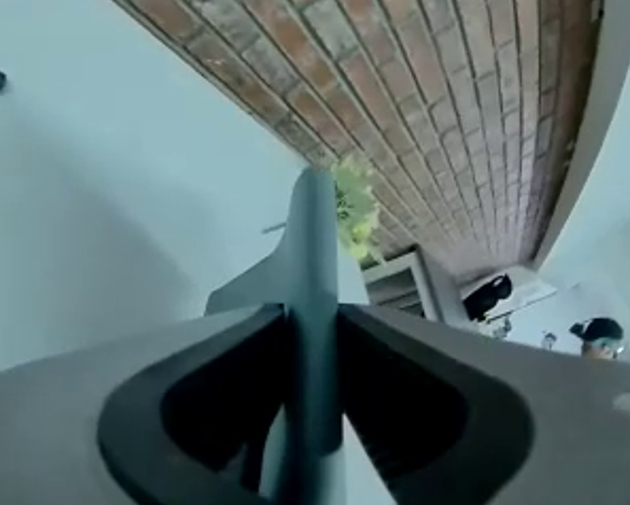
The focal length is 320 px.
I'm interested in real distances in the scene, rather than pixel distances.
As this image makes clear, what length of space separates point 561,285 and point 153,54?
13.783 ft

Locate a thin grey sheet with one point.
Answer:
(312,247)

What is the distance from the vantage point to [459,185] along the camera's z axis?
3.345 ft

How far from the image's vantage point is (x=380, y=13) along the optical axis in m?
0.405

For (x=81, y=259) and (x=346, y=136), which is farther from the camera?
(x=346, y=136)

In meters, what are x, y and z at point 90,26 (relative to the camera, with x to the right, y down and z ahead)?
(-0.210, -0.189, 0.204)

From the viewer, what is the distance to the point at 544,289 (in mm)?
3144

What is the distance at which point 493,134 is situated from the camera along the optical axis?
0.787 m

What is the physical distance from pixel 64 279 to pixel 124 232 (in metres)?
0.057

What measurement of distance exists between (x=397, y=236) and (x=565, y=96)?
0.812 meters

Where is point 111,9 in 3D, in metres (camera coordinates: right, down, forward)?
(-0.215, -0.232, 0.229)

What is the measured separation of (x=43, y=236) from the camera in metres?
0.160

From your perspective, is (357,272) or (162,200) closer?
(162,200)

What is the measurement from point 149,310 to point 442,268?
1.846m

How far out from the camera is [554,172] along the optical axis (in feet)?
3.690

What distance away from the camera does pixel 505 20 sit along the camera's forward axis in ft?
1.445

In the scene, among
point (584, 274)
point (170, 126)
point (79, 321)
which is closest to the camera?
point (79, 321)

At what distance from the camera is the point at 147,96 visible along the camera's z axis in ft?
0.851
